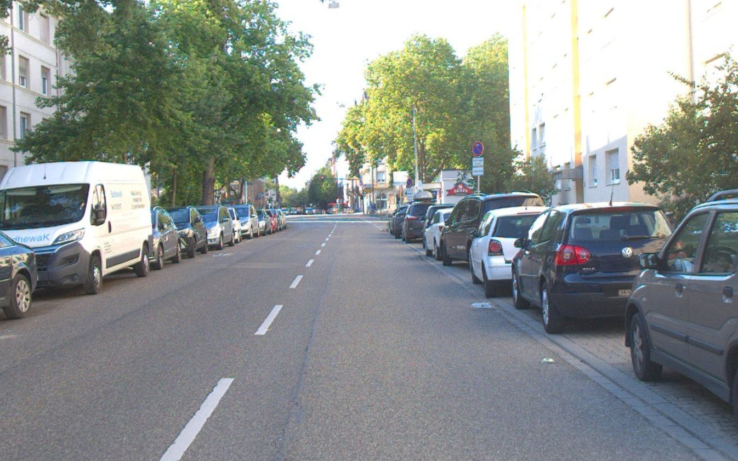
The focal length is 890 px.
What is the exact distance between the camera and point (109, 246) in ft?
56.2

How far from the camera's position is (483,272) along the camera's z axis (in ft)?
51.4

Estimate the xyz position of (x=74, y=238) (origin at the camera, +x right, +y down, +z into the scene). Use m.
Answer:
(-5.21, 0.14, 15.69)

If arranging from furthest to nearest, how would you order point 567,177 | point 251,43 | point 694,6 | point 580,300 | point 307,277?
point 251,43, point 567,177, point 694,6, point 307,277, point 580,300

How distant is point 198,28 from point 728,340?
52651 mm

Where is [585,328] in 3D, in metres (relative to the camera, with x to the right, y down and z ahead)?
(2.62, 1.12, 10.74)

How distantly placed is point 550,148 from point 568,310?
141 feet

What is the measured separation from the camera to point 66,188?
16617 millimetres

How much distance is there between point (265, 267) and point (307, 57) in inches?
1740

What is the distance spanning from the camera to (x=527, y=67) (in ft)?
206

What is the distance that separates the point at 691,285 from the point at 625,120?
28.9 metres

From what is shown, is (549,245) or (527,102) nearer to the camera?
(549,245)

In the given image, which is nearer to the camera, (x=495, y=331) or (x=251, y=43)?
(x=495, y=331)

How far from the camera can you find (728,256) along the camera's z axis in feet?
20.3

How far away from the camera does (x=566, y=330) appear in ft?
34.9

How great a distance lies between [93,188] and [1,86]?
3332 centimetres

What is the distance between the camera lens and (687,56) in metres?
33.7

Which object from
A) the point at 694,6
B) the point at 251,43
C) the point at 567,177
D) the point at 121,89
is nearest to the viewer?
the point at 694,6

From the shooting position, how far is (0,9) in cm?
2453

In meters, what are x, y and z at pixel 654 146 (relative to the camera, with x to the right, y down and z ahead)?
(9.25, -2.61, 28.60)

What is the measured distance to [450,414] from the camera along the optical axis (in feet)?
21.2

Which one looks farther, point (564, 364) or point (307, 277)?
point (307, 277)

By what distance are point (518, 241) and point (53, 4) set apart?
1833cm
